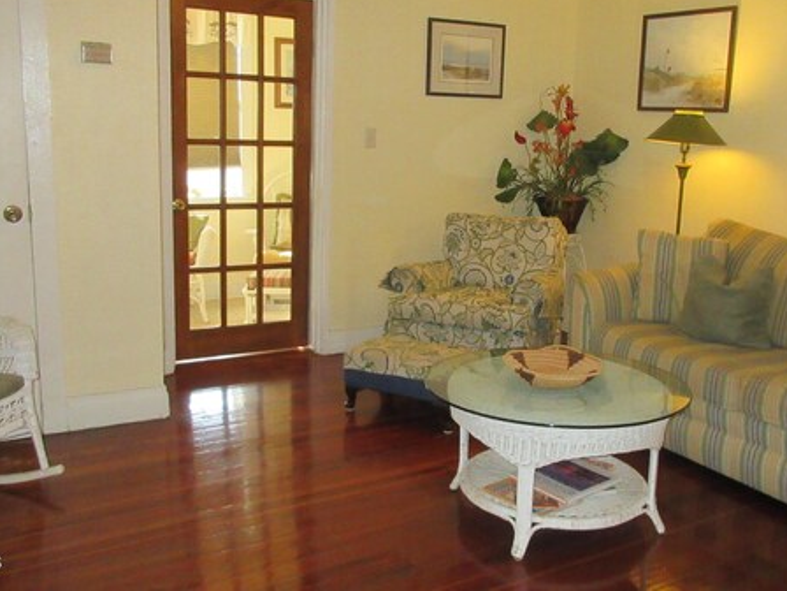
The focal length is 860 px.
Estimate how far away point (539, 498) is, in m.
2.916
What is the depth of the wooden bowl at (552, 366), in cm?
305.5
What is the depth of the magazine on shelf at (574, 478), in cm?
303.5
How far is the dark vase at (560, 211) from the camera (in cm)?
533.6
